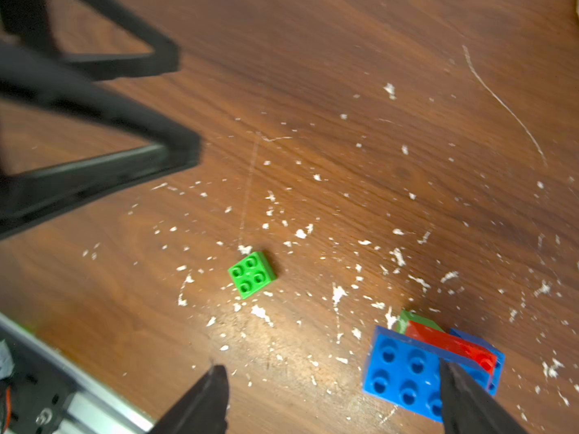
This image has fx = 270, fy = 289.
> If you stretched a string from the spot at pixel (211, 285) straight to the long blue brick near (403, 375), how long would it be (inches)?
Approximately 8.3in.
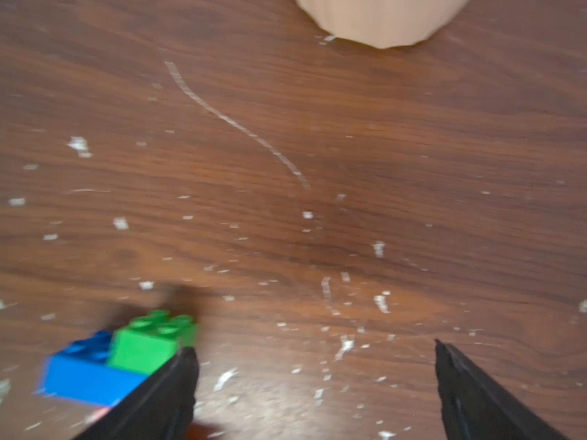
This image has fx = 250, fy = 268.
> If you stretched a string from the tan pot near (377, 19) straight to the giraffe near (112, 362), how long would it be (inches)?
Approximately 10.1in.
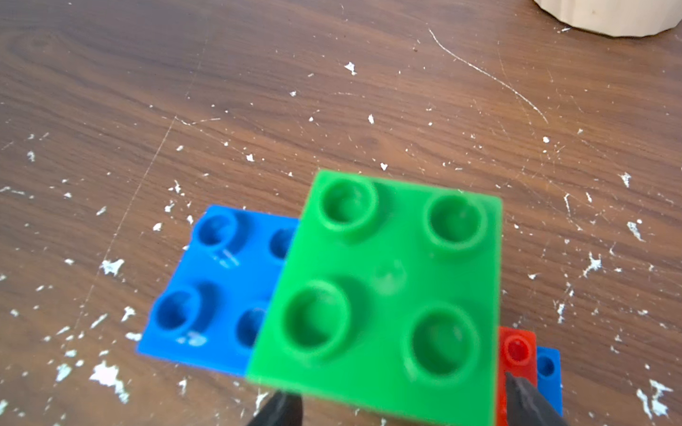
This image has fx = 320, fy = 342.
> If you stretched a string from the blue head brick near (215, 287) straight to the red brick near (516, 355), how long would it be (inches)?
Approximately 3.8in.
